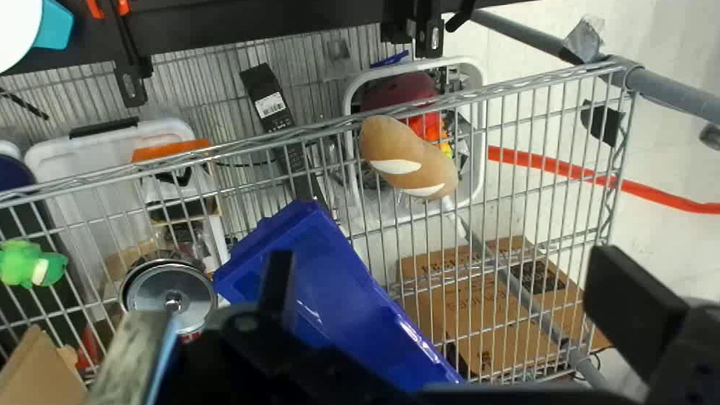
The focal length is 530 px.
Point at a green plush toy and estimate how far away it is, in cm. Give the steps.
Location: (25, 266)
Endpoints: (17, 285), (25, 241)
Apparent size = sqrt((25 - 17)^2 + (285 - 241)^2) = 45 px
Real size ≈ 4.5 cm
Depth = focal length * real size / apparent size = 530 * 4.5 / 45 = 53.0 cm
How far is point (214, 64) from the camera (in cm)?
110.9
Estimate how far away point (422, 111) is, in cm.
57.8
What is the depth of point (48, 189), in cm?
56.9
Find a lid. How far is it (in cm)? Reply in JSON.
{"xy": [167, 286], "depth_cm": 58.5}
